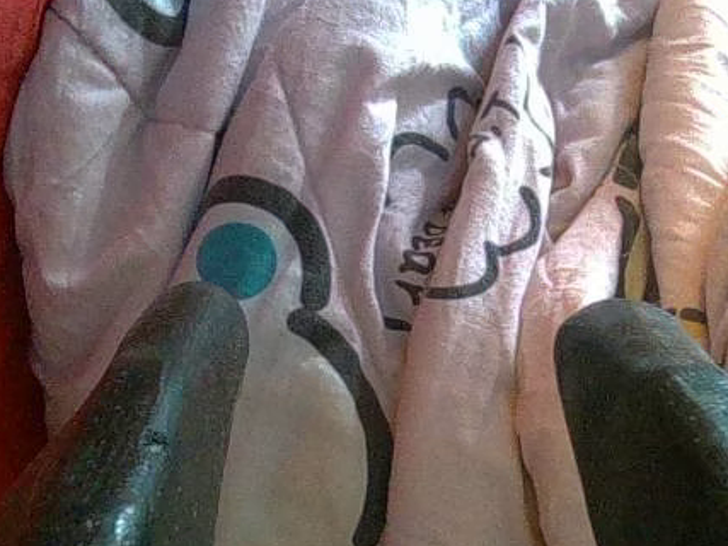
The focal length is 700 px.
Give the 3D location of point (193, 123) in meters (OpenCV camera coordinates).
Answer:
(-0.055, -0.048, 0.222)

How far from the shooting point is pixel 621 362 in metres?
0.082

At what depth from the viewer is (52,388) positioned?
25.2cm

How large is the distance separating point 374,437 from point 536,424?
54 millimetres

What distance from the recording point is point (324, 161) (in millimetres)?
224

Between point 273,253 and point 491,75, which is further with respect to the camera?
point 491,75

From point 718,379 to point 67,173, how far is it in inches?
7.76

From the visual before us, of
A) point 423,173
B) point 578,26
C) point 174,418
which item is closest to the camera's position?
point 174,418

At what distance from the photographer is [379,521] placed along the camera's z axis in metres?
0.228

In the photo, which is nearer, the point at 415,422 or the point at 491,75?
the point at 415,422

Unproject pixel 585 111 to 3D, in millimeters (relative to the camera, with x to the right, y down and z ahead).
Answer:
(87, -63, 272)

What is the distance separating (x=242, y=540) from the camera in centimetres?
24.6

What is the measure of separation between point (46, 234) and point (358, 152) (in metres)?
0.104

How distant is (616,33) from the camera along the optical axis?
28.5cm

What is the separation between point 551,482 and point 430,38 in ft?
0.503

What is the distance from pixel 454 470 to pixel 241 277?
0.091 metres

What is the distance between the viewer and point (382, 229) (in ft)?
0.761

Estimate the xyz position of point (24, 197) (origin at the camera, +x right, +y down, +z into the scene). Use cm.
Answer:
(-10.7, -2.4, 21.4)

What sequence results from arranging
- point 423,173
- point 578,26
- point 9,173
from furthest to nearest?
point 578,26, point 423,173, point 9,173

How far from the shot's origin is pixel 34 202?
21.4 cm

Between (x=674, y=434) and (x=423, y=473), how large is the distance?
0.157m

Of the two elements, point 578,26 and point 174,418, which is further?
point 578,26

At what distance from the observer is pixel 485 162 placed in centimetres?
23.6
